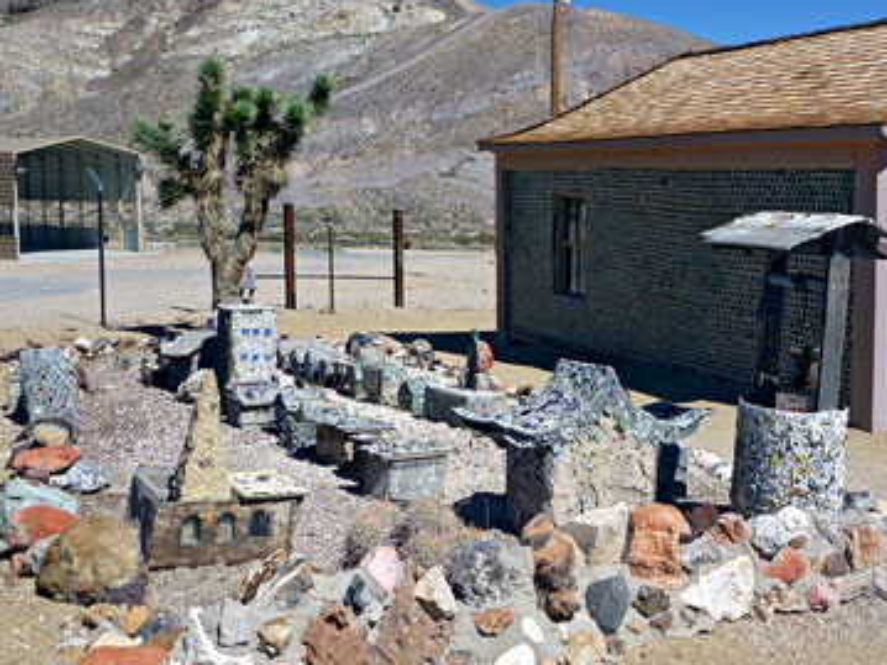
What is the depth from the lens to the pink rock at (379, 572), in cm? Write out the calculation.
Edge pixels: (369, 550), (398, 583)
True size across the view ≈ 21.3 cm
Size in the image = √((398 - 369)² + (583 - 550)²) = 44 px
Focal length ≈ 1080 px
Distance from the camera = focal length × true size / size in the image = 1080 × 21.3 / 44 = 522.8 cm
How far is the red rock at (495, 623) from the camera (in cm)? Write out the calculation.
Edge pixels: (471, 618), (513, 618)
True size across the view ≈ 19.4 cm
Size in the image = 513 - 471 = 42 px
Distance from the camera = focal length × true size / size in the image = 1080 × 19.4 / 42 = 498.9 cm
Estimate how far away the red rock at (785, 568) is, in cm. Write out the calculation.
Edge pixels: (770, 579), (798, 552)
True size across the view ≈ 21.0 cm
Size in the image = √((798 - 770)² + (579 - 552)²) = 39 px
Distance from the camera = focal length × true size / size in the image = 1080 × 21.0 / 39 = 581.5 cm
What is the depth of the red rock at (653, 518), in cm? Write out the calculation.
Edge pixels: (630, 514), (684, 524)
True size across the view ≈ 30.0 cm
Size in the image = √((684 - 630)² + (524 - 514)²) = 55 px
Distance from the camera = focal length × true size / size in the image = 1080 × 30.0 / 55 = 589.1 cm
